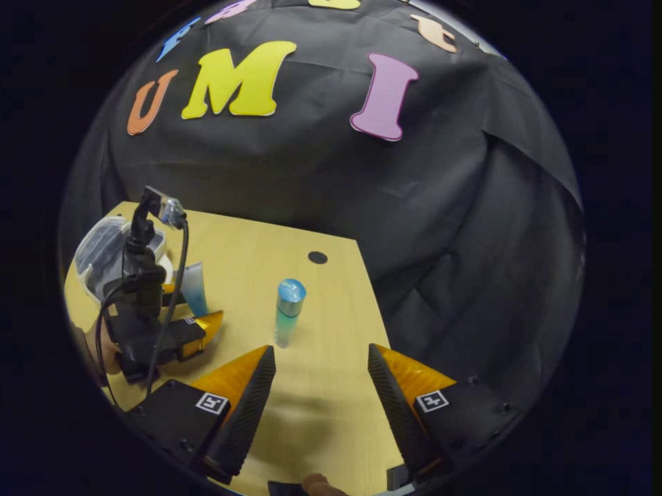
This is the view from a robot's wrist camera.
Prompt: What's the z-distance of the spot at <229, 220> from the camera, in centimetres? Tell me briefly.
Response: Roughly 65.0cm.

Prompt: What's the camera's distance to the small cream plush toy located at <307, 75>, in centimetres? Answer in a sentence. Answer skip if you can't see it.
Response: skip

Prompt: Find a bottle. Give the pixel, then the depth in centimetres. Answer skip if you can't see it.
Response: <288, 311>, 26.4cm

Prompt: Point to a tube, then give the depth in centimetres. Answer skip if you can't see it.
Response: <194, 288>, 27.0cm

